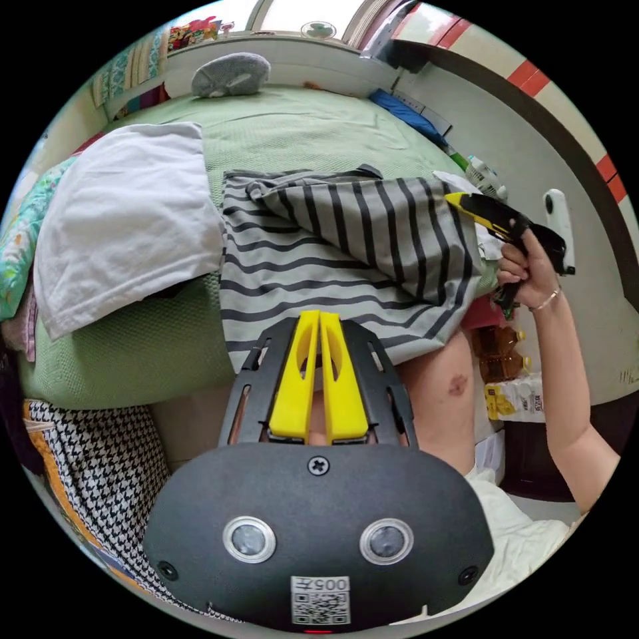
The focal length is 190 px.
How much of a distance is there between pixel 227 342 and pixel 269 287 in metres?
0.094

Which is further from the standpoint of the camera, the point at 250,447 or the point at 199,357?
the point at 199,357

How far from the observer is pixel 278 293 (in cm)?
24.8

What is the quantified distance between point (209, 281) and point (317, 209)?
0.200 metres

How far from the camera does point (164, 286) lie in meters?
0.170

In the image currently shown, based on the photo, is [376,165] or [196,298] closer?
[196,298]

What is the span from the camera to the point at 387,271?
0.274 meters

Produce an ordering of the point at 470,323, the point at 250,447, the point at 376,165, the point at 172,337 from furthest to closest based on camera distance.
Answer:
the point at 470,323 > the point at 376,165 > the point at 172,337 > the point at 250,447

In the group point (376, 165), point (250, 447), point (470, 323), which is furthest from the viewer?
point (470, 323)

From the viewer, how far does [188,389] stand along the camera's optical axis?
0.886 feet

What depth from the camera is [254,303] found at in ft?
0.783

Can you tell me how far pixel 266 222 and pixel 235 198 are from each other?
0.091 meters

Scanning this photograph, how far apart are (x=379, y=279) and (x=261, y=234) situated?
20.3 cm

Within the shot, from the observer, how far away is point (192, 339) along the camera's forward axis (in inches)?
9.71

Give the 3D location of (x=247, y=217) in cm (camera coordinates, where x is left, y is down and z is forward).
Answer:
(12.5, -18.0, 26.8)

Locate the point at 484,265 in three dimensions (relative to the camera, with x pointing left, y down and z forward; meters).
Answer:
(-0.559, -0.204, 0.475)

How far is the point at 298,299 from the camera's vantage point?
0.816 feet

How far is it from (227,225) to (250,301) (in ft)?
0.457

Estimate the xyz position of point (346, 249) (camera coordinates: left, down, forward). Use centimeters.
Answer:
(-3.9, -11.8, 28.0)

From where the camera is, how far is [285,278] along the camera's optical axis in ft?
0.862

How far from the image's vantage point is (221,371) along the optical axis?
0.277 meters

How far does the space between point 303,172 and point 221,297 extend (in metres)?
0.344
